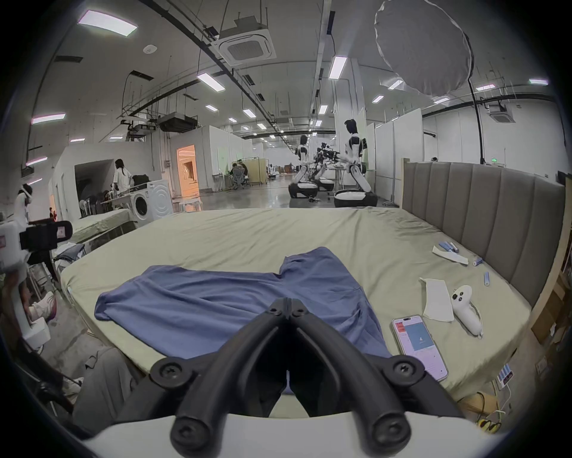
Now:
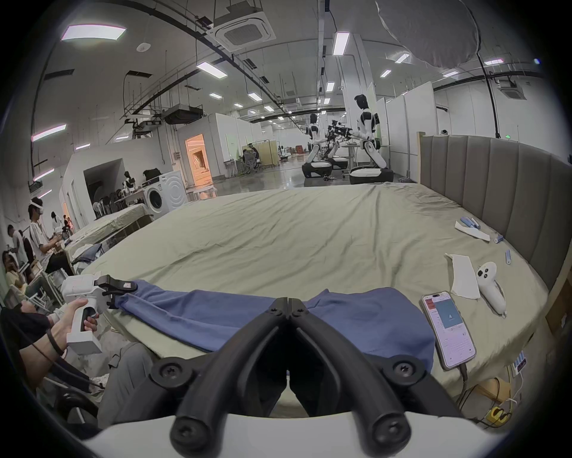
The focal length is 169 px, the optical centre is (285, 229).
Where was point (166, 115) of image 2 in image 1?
[161, 122]
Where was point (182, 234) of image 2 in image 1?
[164, 246]
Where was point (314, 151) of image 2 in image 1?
[302, 171]
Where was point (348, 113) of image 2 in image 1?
[338, 136]
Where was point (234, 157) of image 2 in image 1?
[223, 172]
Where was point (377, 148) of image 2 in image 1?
[363, 172]
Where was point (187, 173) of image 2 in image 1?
[175, 183]
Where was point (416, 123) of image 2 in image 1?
[402, 149]
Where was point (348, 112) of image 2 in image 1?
[337, 136]
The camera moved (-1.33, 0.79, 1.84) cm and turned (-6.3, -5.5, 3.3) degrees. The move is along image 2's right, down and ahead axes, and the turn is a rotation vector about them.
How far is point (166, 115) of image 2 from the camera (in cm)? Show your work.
In image 1: (161, 122)
Lens distortion: too large to triangulate
Depth by eye ≈ 462.0 cm
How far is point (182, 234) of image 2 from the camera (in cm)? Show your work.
In image 1: (164, 246)
Lens distortion: too large to triangulate
Depth by eye ≈ 68.6 cm
